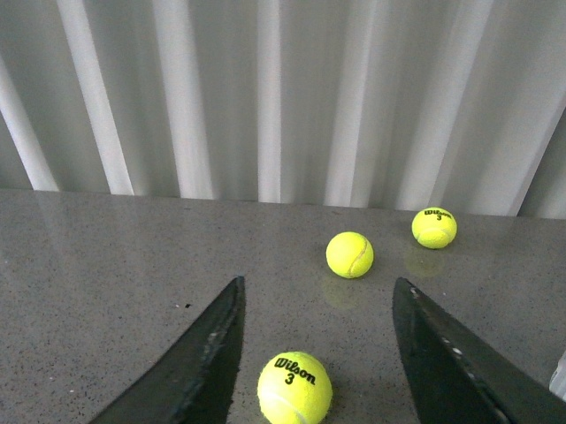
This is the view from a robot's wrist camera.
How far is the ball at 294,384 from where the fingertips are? 9.3 inches from the fingertips.
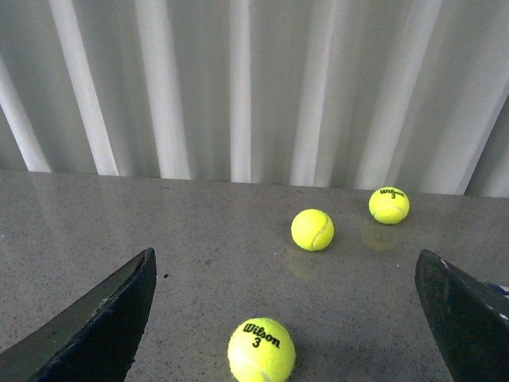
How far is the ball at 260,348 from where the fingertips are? 9.2 inches from the fingertips.
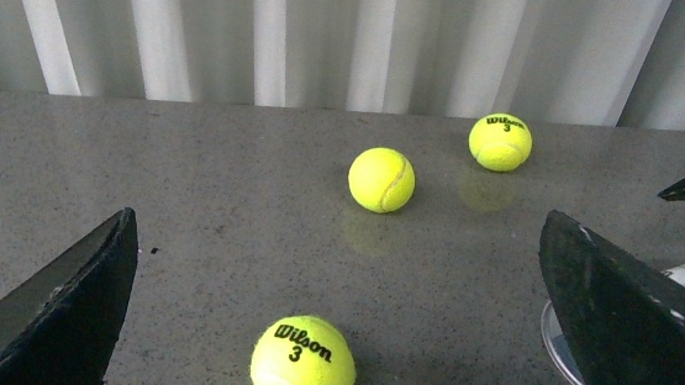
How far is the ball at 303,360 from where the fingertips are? 9.2 inches from the fingertips.
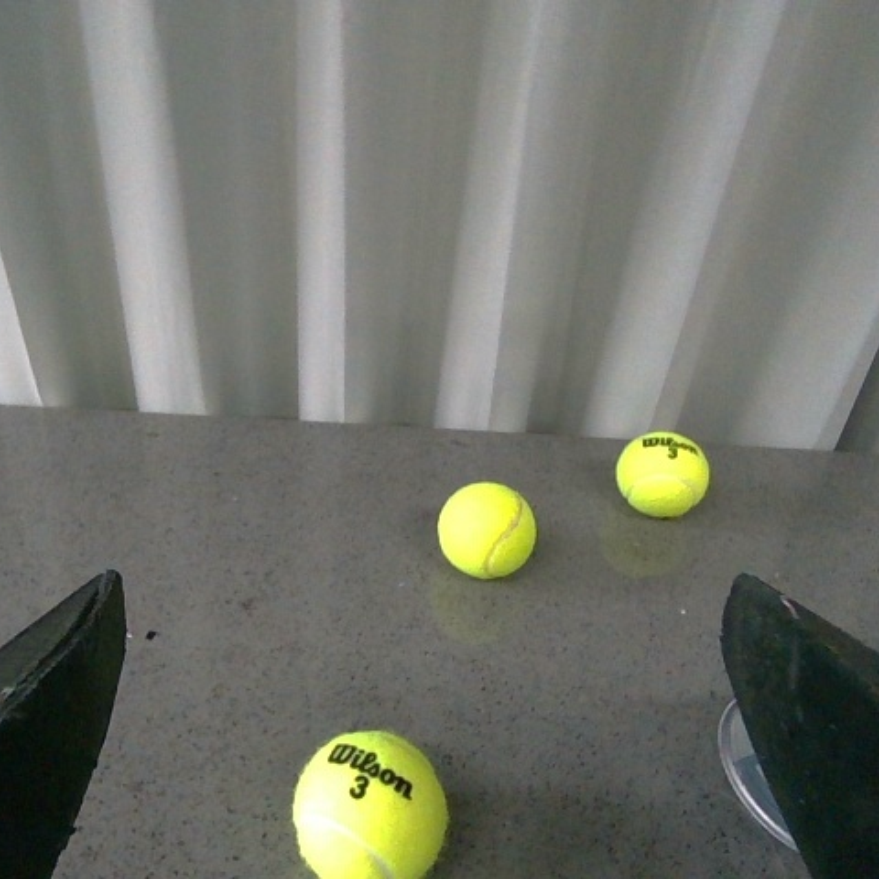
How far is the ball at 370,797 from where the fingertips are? 9.3 inches from the fingertips.
